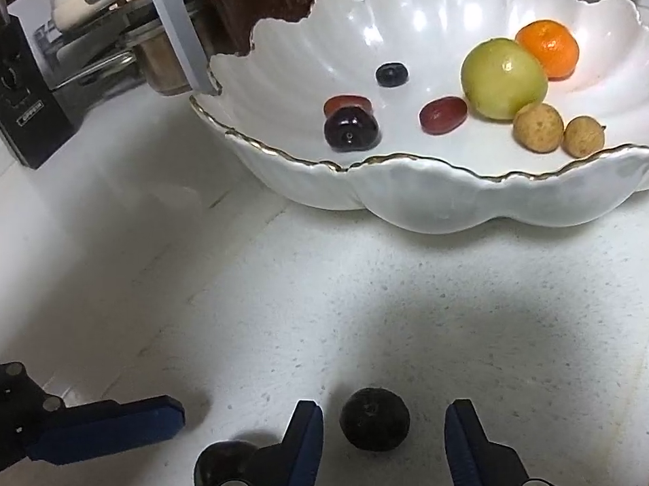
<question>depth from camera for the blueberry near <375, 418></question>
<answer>I'd say 12.9cm.</answer>
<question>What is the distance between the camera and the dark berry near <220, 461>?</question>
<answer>I'd estimate 11.8cm.</answer>
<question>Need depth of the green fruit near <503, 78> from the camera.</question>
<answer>Roughly 18.8cm from the viewpoint.</answer>
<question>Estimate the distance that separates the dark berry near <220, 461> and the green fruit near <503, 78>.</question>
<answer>Best guess: 21.2cm.</answer>
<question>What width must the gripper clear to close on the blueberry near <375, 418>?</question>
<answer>Looks like 2.3cm.</answer>
